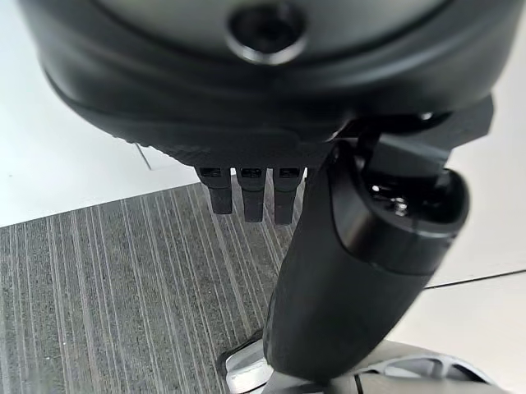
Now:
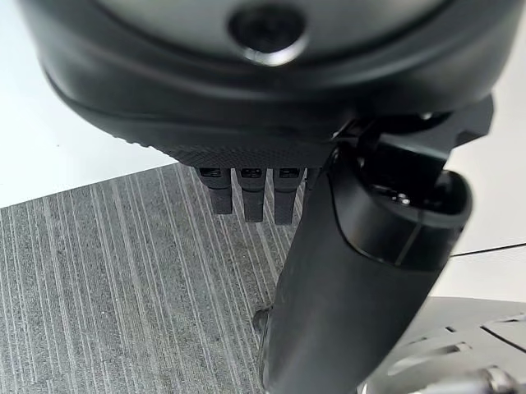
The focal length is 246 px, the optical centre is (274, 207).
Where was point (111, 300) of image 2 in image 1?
[58, 343]
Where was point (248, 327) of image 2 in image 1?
[211, 371]
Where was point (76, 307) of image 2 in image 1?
[19, 352]
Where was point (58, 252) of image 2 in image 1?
[4, 290]
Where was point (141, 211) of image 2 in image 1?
[100, 244]
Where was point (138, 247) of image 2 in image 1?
[93, 283]
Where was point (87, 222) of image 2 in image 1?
[39, 257]
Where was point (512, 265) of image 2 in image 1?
[468, 294]
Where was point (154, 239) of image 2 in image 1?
[112, 274]
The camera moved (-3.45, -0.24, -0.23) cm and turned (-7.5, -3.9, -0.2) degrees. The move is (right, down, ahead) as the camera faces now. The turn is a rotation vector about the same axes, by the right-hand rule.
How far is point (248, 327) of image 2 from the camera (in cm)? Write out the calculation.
In image 1: (211, 371)
Lens distortion: small
Without the rotation = (211, 371) rotated by (7.5, 3.9, 0.2) degrees = (232, 326)
Disparity in x = 232 - 248 = -16 px
Pixels from centre = 232 - 274 = -42 px
Depth = (focal length * move right - pixels from centre * move ahead) / disparity = (246 * (-3.45) - (-42) * (-0.23)) / (-16) = (-848.7 - 9.66) / (-16) = -858.36 / (-16) = 53.6 cm
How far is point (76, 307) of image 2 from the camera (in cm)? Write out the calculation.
In image 1: (19, 352)
Lens distortion: too large to triangulate
Depth by eye: about 52.7 cm
